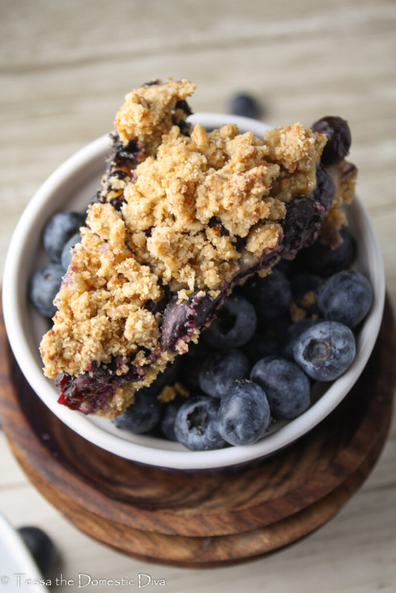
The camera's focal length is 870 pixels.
Input: Tell me the distance from the viewpoint to the fresh blueberry at x=244, y=413. Round it.
Output: Approx. 20cm
Input: Is the spot at pixel x=23, y=435 nearer to the camera than the spot at pixel x=152, y=344, or the other way round?
Output: The spot at pixel x=152, y=344
Input: distance camera the triangular slice
Round it.
Output: Approx. 19cm
